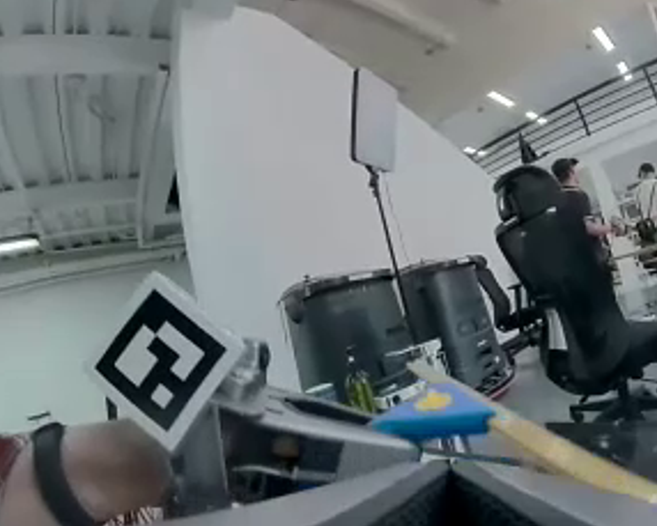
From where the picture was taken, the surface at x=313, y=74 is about 3.049 meters away.
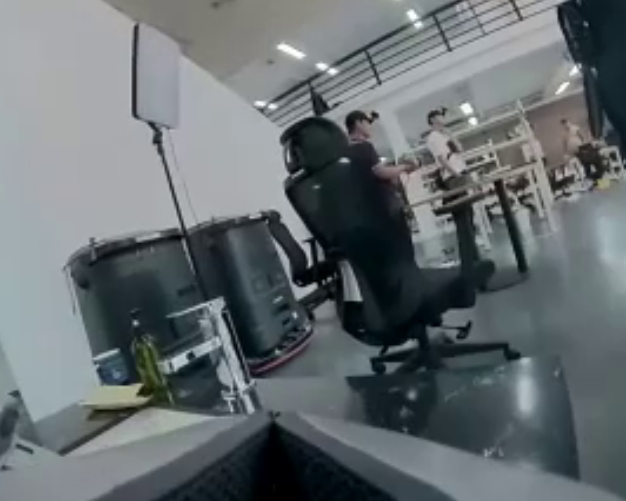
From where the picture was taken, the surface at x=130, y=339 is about 1.441 meters away.
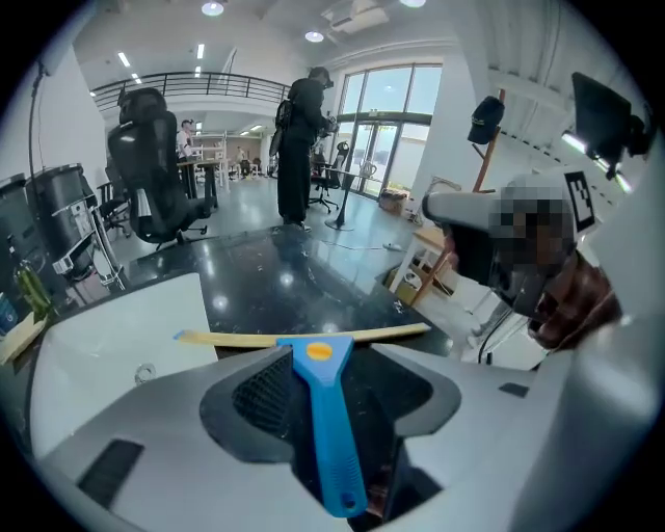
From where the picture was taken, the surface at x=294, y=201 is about 1.559 meters away.
